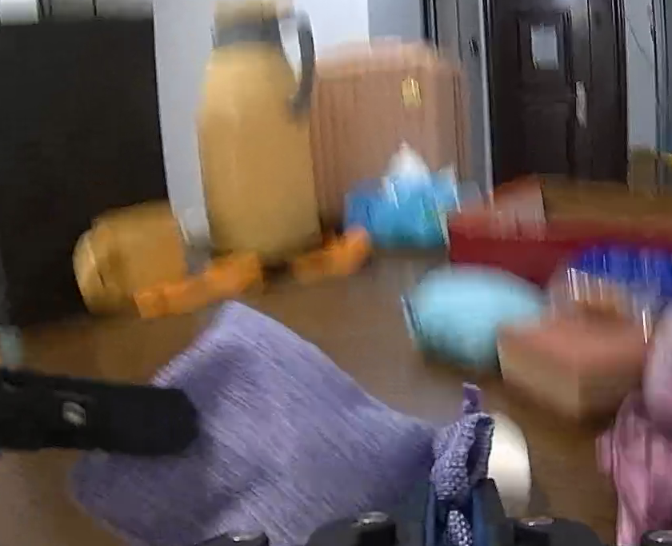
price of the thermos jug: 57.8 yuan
depth of the small brown box located at (571, 368)
I need it in centimeters. Answer in JSON.

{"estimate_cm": 24.6}

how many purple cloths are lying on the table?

there's one purple cloth.

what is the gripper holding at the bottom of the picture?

a bit of the purple cloth

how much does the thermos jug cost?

57.8 yuan

In the actual world, the surface at (45, 324) is how far from the surface at (44, 112)? I need it in centimeters. Answer in JSON.

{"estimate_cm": 21.0}

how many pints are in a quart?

there are two pints in a quart.

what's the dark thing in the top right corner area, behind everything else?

it's a dark door with a metal handle.

